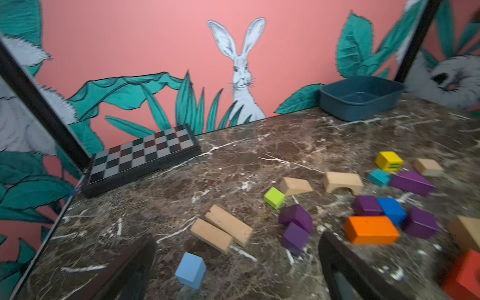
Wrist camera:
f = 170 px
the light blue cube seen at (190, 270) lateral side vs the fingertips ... left
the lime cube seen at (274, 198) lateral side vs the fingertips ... right
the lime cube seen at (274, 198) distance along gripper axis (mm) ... 187
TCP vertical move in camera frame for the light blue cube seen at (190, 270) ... down
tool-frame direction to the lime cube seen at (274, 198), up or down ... down
